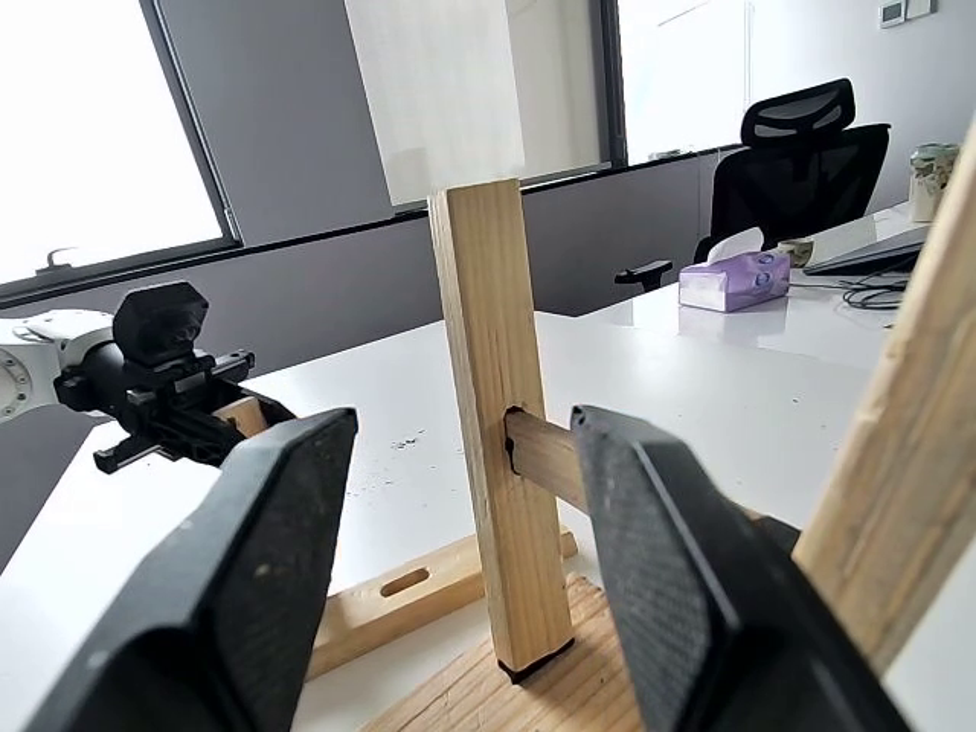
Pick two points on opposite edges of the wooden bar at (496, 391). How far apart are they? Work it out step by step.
Real size ≈ 20.7 cm
Opposite edges: (472, 186), (529, 666)
Size in the image = √((529 − 472)² + (666 − 186)²) = 483 px
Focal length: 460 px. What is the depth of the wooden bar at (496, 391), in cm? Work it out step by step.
Depth = focal length × real size ÷ size in the image = 460 × 20.7 ÷ 483 = 19.7 cm
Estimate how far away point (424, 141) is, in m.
1.573
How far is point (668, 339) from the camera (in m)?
0.626
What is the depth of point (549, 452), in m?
0.174
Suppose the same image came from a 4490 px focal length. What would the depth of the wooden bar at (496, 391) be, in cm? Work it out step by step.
Depth = focal length × real size ÷ size in the image = 4490 × 20.7 ÷ 483 = 192.4 cm
